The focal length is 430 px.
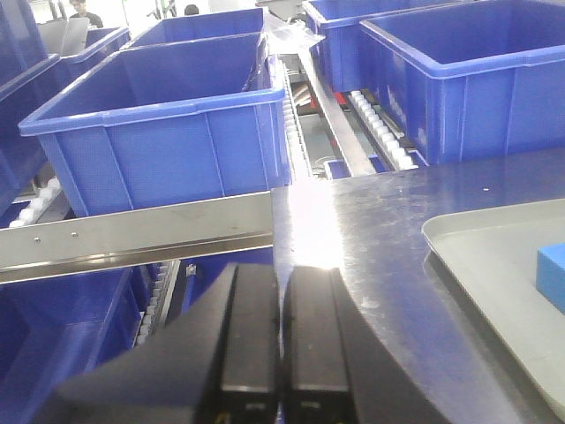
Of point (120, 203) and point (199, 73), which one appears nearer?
point (120, 203)

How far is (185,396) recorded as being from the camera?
0.061 metres

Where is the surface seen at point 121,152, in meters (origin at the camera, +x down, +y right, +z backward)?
(-0.056, -0.207, -0.593)

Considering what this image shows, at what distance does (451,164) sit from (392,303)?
0.319m

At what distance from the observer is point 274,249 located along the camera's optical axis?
0.454 m

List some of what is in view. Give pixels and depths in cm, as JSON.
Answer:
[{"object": "shelf", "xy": [133, 238], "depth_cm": 65.8}, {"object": "desk", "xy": [380, 229], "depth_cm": 46.3}]

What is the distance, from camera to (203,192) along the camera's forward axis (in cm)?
63.5

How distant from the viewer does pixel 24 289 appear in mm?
1149

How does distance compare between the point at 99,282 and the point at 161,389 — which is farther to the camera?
the point at 99,282

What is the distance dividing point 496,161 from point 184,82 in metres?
0.683

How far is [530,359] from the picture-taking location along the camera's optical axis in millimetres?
278

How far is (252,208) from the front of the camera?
0.630 m

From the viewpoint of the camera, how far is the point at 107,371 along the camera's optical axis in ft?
0.220

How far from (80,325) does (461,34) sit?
121.3 centimetres

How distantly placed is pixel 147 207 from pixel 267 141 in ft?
0.670

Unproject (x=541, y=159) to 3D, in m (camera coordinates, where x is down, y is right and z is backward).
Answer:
(-0.046, 0.354, -0.579)

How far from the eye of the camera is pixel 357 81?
1062mm

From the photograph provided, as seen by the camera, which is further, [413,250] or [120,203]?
[120,203]
